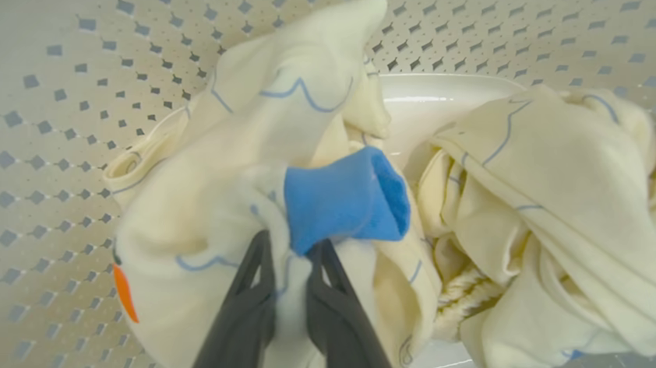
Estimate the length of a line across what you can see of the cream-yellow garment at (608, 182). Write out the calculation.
True span ≈ 9.6 cm
Edge pixels: (596, 90), (631, 350)
Apparent span = sqrt((631 - 596)^2 + (350 - 90)^2) = 262 px
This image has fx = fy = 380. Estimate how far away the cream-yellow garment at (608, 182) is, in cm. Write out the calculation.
Depth = focal length * true span / apparent span = 380 * 9.6 / 262 = 13.9 cm
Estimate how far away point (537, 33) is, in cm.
13.8
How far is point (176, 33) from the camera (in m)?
0.12
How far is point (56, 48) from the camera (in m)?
0.11
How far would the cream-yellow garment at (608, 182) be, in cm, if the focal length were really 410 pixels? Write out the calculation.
Depth = focal length * true span / apparent span = 410 * 9.6 / 262 = 15.0 cm
